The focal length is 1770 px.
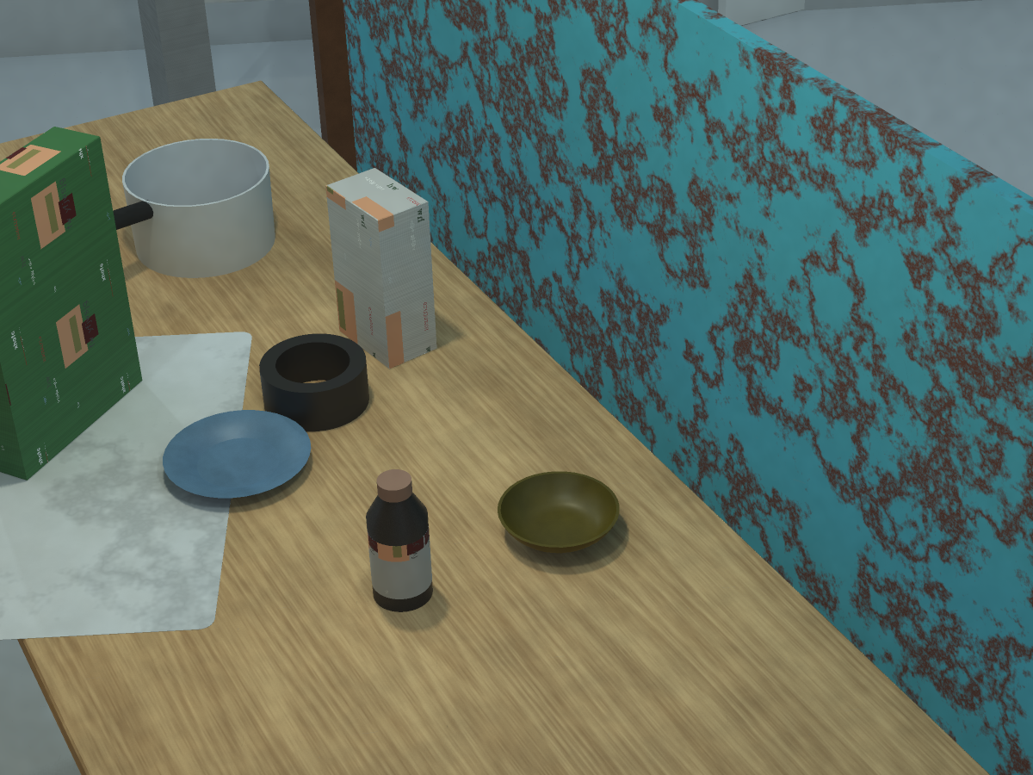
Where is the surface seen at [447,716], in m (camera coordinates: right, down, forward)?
(-0.057, 0.271, 1.463)

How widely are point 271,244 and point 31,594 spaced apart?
0.635 m

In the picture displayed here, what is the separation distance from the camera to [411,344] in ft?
6.203

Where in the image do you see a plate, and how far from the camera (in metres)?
(237, 454), 1.761 metres

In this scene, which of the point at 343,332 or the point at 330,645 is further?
the point at 343,332

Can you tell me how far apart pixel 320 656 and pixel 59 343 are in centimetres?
44.4

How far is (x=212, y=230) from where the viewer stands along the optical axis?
6.628 feet

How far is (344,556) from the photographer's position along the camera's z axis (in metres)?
1.634

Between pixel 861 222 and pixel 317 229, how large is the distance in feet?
2.596

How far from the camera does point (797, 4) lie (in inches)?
176.08

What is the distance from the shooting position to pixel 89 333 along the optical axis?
1.776 metres

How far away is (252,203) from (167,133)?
388 mm

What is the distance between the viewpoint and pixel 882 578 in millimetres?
1709

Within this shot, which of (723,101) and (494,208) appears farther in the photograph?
(494,208)

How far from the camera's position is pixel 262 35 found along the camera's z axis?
4.400 meters

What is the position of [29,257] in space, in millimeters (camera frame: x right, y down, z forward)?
(-456, -122, 1663)

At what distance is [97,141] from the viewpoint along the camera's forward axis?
1715mm

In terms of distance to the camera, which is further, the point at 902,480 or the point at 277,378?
the point at 277,378

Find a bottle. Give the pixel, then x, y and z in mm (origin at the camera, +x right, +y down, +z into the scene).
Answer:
(398, 544), at (-101, 135, 1526)
